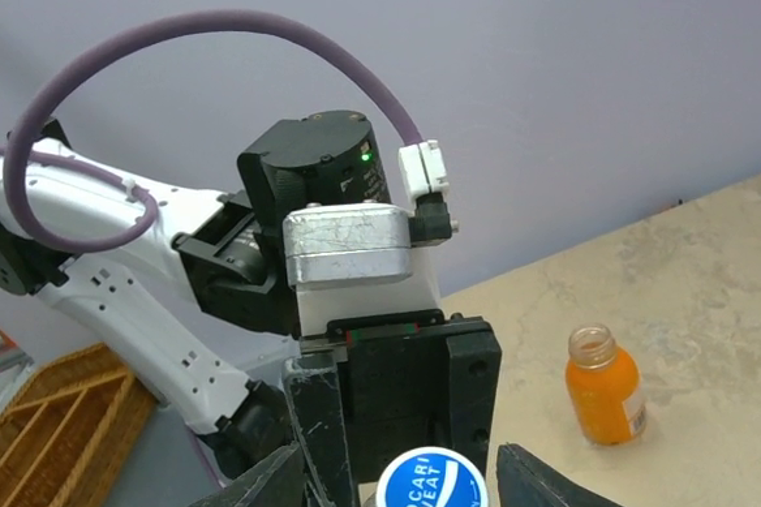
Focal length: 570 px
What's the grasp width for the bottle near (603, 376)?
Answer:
Side to side, the width of the bottle near (603, 376) is about 6.1 centimetres.
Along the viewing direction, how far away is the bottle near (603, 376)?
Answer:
From the viewpoint of this photo, the bottle near (603, 376) is 48.5 centimetres away.
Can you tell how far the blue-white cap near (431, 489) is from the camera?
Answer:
The blue-white cap near (431, 489) lies at roughly 14.5 centimetres from the camera.
